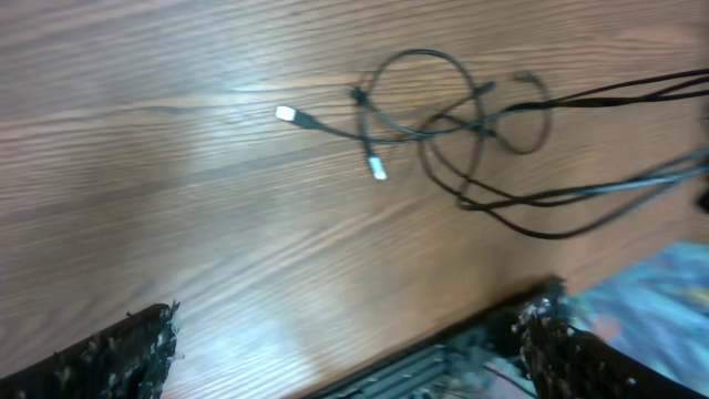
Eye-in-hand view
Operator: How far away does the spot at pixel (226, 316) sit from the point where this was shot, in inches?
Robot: 15.3in, roughly.
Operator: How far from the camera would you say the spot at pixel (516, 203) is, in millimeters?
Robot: Approximately 537mm.
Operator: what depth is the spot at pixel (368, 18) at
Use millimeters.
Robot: The camera is 394mm from the spot at pixel (368, 18).
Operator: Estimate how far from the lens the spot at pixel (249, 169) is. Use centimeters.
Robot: Roughly 37.1cm.
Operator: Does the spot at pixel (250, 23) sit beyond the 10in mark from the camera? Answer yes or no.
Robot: yes
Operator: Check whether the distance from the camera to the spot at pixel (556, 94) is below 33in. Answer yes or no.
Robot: yes
